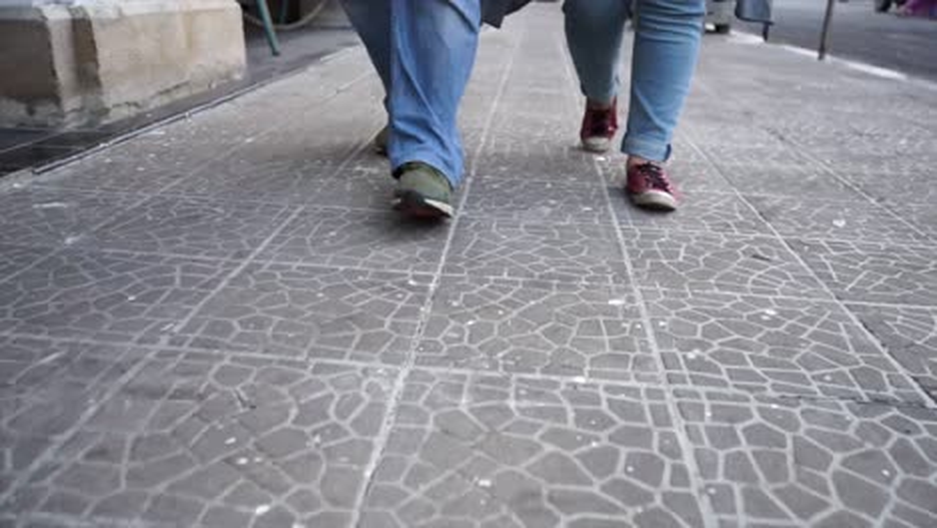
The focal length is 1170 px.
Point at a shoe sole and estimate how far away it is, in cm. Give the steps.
Pixel: (421, 207)
Endpoints: (393, 203), (451, 213)
Apparent span = √((451 − 393)² + (213 − 203)²) = 59 px
True span ≈ 11.0 cm
Depth = focal length × true span ÷ apparent span = 1170 × 11.0 ÷ 59 = 218.1 cm
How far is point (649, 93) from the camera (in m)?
2.480
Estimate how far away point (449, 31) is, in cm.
224.0
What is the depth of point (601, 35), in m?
2.692
